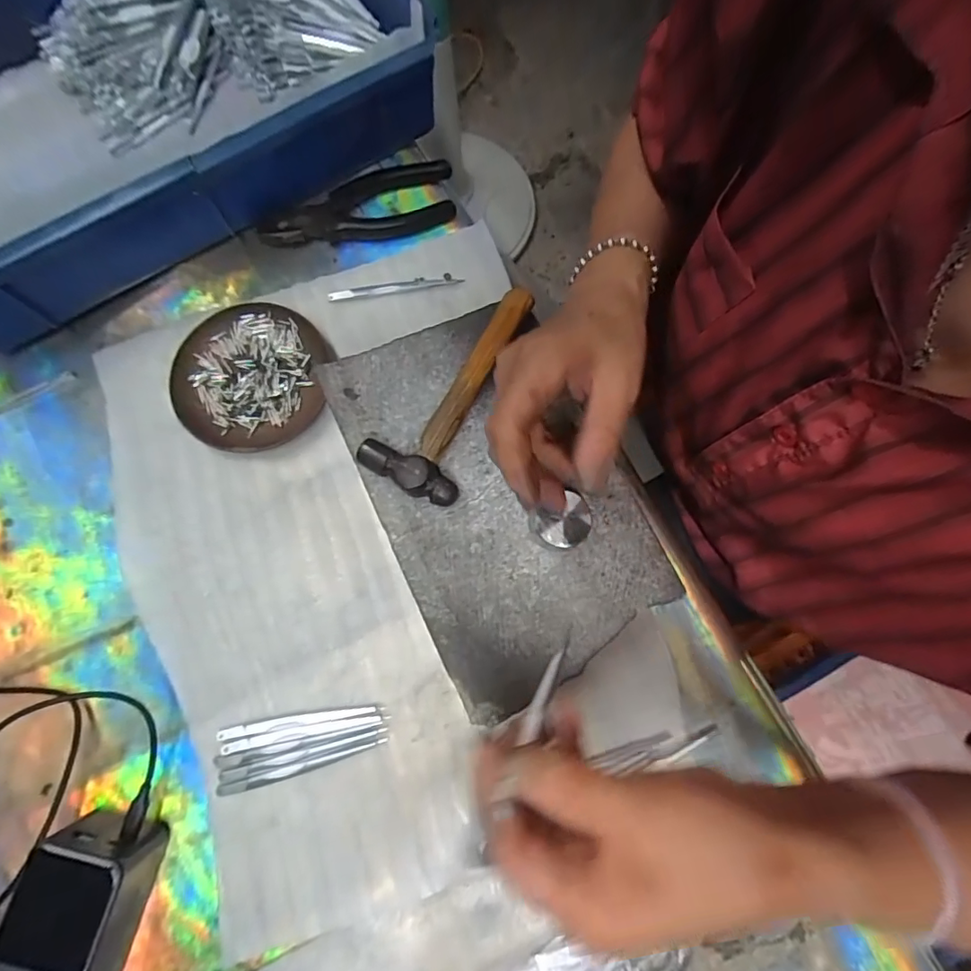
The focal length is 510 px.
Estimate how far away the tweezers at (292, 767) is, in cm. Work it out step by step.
Edge pixels: (216, 788), (386, 739)
Actual size across the line of sight ≈ 11.6 cm
Apparent size = sqrt((386 - 216)^2 + (788 - 739)^2) = 177 px
Distance from the camera = focal length * actual size / apparent size = 510 * 11.6 / 177 = 33.4 cm
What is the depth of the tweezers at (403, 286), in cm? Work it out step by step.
Edge pixels: (328, 298), (461, 278)
Actual size across the line of sight ≈ 10.9 cm
Apparent size = sqrt((461 - 328)^2 + (298 - 278)^2) = 134 px
Distance from the camera = focal length * actual size / apparent size = 510 * 10.9 / 134 = 41.5 cm
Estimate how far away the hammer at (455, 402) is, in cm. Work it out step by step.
Edge pixels: (531, 293), (363, 466)
Actual size across the line of sight ≈ 15.5 cm
Apparent size = sqrt((531 - 363)^2 + (466 - 293)^2) = 241 px
Distance from the camera = focal length * actual size / apparent size = 510 * 15.5 / 241 = 32.8 cm
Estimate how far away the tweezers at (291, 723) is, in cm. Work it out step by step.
Edge pixels: (218, 731), (383, 714)
Actual size across the line of sight ≈ 11.0 cm
Apparent size = sqrt((383 - 218)^2 + (731 - 714)^2) = 166 px
Distance from the camera = focal length * actual size / apparent size = 510 * 11.0 / 166 = 33.8 cm
